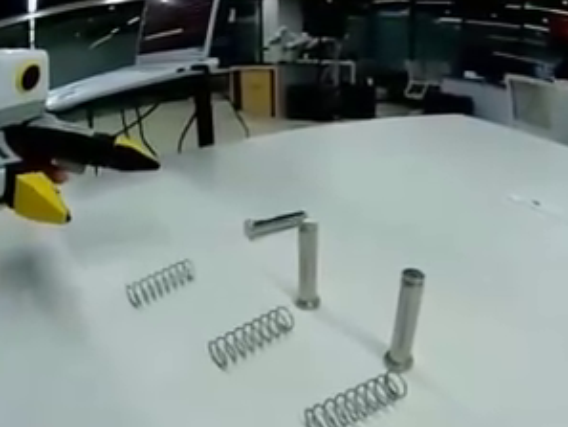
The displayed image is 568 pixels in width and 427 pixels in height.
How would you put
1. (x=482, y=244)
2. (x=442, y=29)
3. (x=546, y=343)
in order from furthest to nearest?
(x=442, y=29), (x=482, y=244), (x=546, y=343)

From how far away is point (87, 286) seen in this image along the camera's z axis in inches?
11.66

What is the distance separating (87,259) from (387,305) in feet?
0.864

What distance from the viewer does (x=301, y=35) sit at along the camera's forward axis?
4948mm

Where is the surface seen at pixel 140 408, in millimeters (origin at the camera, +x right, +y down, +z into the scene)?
(-75, 97, 181)

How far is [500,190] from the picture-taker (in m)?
0.486

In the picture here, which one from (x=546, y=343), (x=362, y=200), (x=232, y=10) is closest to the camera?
(x=546, y=343)

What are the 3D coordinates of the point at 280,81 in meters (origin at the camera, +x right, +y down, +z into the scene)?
(-0.052, -1.632, 4.800)

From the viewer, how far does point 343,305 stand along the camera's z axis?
10.27 inches

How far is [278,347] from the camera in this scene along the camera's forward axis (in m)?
0.225

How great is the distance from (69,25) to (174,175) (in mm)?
5698

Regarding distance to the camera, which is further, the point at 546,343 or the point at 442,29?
the point at 442,29

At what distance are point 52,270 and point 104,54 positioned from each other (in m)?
5.615

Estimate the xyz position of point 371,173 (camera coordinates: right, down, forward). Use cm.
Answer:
(11.7, -5.6, 53.7)

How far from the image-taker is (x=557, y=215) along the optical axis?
16.37 inches

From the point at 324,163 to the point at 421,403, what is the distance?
433mm

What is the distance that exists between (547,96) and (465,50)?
8.406ft

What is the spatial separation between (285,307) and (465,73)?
4886mm

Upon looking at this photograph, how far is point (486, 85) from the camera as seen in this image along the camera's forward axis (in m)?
3.996

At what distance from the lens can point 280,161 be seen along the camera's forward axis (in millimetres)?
592

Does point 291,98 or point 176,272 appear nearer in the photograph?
point 176,272

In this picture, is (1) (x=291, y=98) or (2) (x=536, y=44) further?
(1) (x=291, y=98)

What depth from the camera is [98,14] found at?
480.9cm
